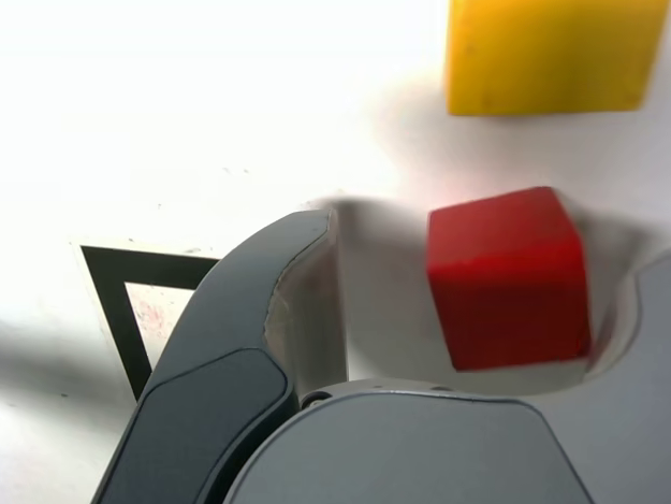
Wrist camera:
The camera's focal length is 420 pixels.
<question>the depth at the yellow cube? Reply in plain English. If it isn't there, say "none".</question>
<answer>By my estimate, the yellow cube is 8.6 centimetres from the camera.</answer>
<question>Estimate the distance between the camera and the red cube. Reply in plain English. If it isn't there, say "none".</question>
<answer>The red cube lies at roughly 11.1 centimetres from the camera.</answer>
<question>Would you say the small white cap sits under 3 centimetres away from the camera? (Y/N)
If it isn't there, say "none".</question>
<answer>none</answer>
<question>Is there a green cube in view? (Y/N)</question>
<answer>N</answer>
